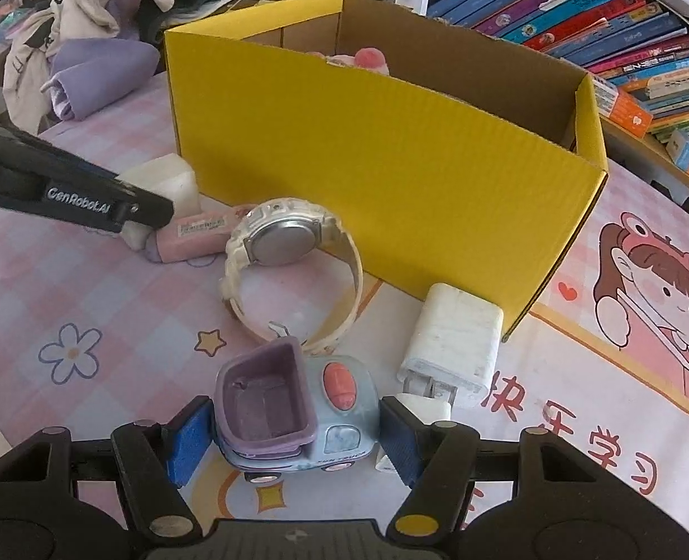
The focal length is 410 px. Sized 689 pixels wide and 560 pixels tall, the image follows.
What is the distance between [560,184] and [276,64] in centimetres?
13.9

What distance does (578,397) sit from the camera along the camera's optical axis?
0.209 m

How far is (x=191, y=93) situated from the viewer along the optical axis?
0.713ft

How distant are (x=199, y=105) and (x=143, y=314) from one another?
12.6 cm

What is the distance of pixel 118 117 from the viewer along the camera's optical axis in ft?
1.150

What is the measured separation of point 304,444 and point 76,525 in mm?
72

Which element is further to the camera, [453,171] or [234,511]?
[453,171]

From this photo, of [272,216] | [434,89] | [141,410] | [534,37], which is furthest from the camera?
[534,37]

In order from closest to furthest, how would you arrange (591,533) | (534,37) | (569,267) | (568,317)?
(591,533) → (568,317) → (569,267) → (534,37)

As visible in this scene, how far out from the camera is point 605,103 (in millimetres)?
433

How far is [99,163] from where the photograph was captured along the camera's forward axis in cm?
29.6

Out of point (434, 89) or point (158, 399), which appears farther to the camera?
point (434, 89)

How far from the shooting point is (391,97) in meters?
0.167

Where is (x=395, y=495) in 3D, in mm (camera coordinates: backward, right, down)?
(-164, 24, 93)

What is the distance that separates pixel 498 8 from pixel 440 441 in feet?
1.995

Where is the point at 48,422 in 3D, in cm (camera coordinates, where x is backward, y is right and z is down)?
(-15.6, -14.2, 6.8)

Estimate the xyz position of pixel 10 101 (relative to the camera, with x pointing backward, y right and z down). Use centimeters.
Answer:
(-45.8, -51.4, -30.0)

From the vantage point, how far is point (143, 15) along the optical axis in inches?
15.91

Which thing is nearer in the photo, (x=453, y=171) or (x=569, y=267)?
(x=453, y=171)

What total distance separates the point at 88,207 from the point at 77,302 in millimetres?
90

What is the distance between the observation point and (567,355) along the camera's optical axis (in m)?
0.228

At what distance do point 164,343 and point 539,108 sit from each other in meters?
0.338

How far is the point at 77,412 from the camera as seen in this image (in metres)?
0.163
